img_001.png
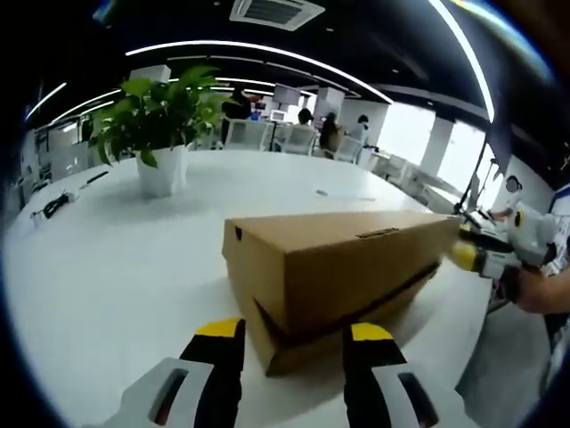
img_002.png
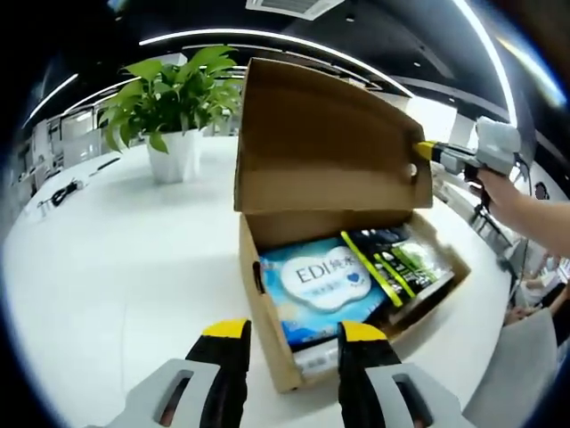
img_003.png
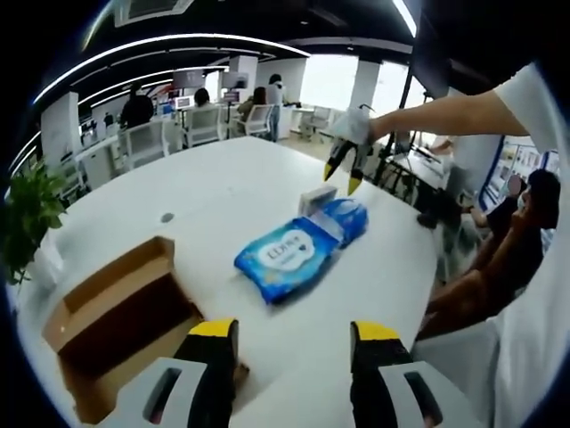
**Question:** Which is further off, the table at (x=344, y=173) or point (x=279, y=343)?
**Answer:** table at (x=344, y=173)

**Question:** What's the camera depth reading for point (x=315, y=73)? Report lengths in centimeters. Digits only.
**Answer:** 394.7

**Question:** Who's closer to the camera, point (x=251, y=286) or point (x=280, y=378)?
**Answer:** point (x=280, y=378)

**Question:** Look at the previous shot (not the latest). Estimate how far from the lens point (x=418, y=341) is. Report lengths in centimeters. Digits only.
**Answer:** 18.1

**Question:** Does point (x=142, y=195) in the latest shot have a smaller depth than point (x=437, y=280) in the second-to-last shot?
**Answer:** No.

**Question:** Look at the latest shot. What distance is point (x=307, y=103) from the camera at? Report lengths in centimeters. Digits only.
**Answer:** 454.0

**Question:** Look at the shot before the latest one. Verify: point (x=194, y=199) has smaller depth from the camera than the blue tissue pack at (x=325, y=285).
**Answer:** No.

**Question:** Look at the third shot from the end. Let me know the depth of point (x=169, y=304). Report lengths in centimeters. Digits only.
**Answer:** 18.6

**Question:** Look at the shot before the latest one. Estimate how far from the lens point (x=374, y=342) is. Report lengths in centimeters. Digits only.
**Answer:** 7.5

